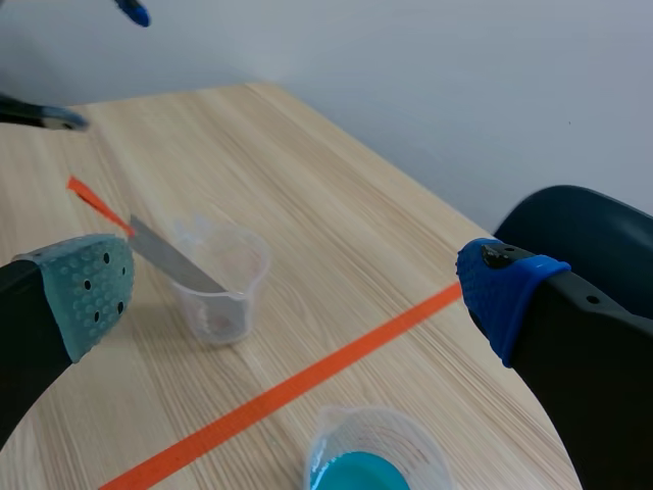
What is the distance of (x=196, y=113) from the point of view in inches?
29.29

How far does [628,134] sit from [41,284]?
1.248 metres

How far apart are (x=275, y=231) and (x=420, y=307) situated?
0.210 metres

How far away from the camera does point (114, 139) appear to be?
643 millimetres

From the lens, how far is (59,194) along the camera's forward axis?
52.6cm

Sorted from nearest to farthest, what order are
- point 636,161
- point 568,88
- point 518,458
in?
1. point 518,458
2. point 568,88
3. point 636,161

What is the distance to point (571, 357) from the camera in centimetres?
7.4

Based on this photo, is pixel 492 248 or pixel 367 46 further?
pixel 367 46

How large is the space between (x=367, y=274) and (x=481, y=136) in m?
0.667

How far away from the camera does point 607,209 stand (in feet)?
1.822

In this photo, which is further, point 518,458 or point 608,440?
point 518,458

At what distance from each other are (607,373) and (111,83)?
3.473 feet

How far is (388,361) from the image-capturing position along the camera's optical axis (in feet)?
1.333

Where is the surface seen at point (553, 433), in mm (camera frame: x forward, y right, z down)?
(371, 208, 180)

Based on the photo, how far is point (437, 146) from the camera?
39.82 inches

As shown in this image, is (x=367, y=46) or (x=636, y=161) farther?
(x=636, y=161)

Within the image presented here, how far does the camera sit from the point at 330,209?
0.581m

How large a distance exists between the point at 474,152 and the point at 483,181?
9.6 centimetres

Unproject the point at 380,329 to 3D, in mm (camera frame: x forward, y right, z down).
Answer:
(435, 52, 94)

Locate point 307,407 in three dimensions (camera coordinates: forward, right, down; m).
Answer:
(0.359, -0.022, 0.149)

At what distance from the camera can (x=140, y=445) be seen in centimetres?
31.6

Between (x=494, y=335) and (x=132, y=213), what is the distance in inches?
20.56

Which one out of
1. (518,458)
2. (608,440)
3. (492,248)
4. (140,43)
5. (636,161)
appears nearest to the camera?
(608,440)
